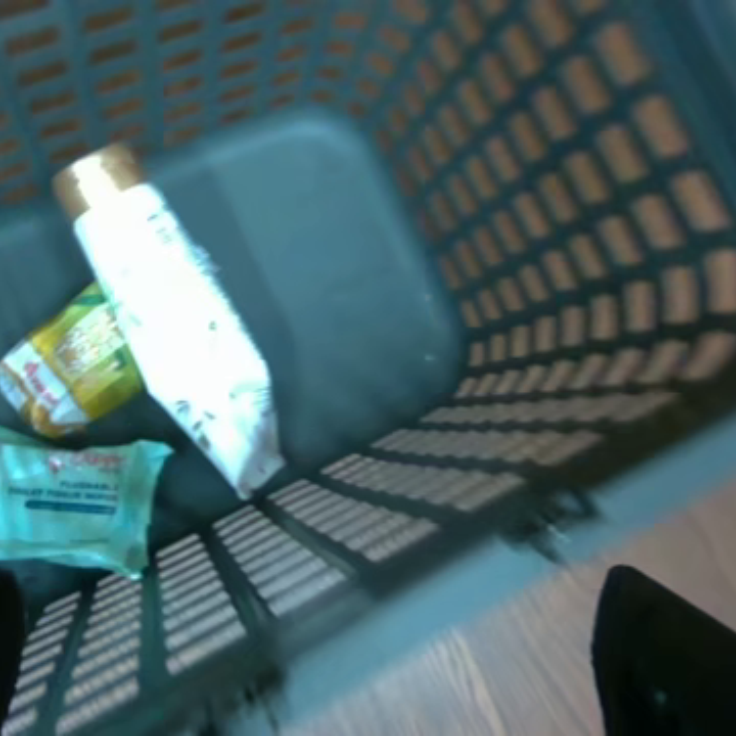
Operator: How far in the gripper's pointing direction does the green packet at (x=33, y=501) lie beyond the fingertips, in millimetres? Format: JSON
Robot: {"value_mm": 229}
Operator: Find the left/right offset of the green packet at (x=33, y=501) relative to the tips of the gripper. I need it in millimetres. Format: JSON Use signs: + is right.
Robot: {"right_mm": -147}
